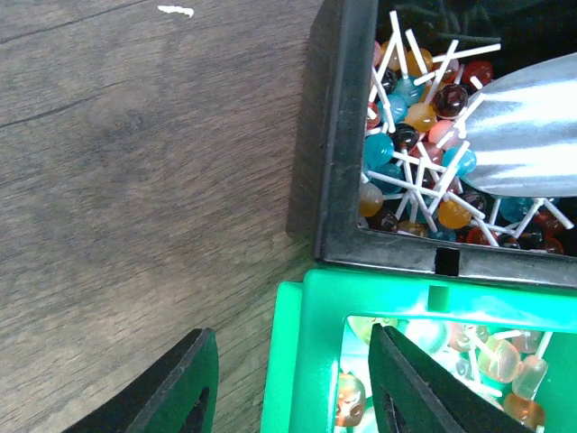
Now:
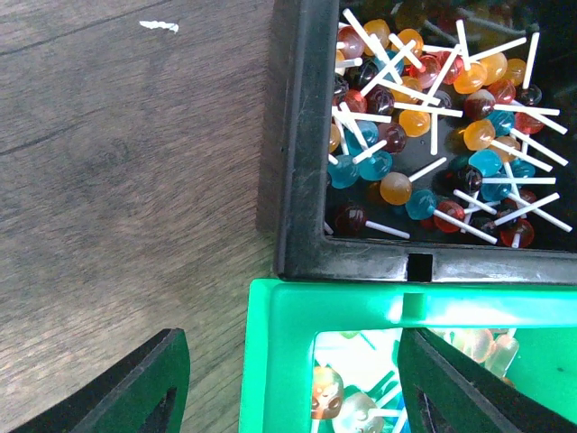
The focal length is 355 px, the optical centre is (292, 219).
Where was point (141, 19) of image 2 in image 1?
[160, 4]
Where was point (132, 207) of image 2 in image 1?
[143, 173]
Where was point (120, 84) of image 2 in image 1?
[138, 60]
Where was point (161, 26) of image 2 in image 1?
[178, 11]
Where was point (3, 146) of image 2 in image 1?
[31, 112]
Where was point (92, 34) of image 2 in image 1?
[115, 16]
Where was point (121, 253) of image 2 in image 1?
[131, 215]
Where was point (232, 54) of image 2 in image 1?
[242, 37]
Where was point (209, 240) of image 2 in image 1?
[214, 208]
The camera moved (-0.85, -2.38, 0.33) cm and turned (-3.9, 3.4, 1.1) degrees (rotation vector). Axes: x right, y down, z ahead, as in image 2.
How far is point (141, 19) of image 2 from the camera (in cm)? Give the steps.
Same point in image 1: (160, 4)
Lens distortion: small
Corrected for the turn = (160, 4) rotated by (3.9, -3.4, -1.1) degrees = (124, -34)
Shift in y = -34 - 19 = -53 px
Pixels from centre = -34 - 219 = -253 px
Depth = (focal length × move down - pixels from centre × move ahead) / shift = (355 × (-2.38) - (-253) × 0.33) / (-53) = (-844.9 - (-83.49)) / (-53) = -761.41 / (-53) = 14.4 cm
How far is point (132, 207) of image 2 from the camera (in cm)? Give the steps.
Same point in image 1: (143, 173)
Lens distortion: small
Corrected for the turn = (143, 173) rotated by (3.9, -3.4, -1.1) degrees = (115, 150)
Shift in y = 150 - 207 = -57 px
Pixels from centre = 150 - 219 = -69 px
Depth = (focal length × move down - pixels from centre × move ahead) / shift = (355 × (-2.38) - (-69) × 0.33) / (-57) = (-844.9 - (-22.77)) / (-57) = -822.13 / (-57) = 14.4 cm
